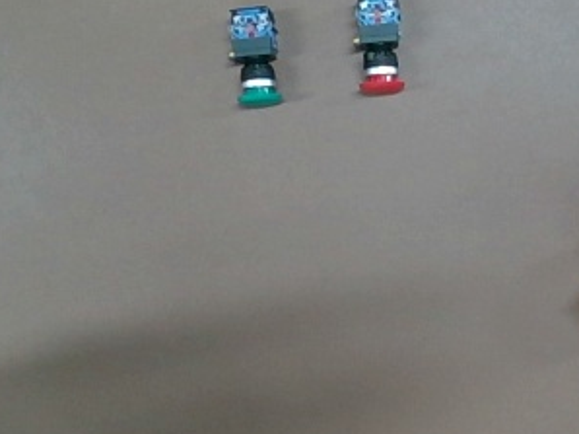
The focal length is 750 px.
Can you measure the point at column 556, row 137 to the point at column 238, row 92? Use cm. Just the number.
28.0
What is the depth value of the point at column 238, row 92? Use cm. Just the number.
67.5
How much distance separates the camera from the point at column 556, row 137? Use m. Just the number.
0.628
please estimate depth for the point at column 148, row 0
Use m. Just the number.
0.681
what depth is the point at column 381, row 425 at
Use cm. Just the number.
68.3
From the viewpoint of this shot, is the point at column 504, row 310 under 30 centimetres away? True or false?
False.
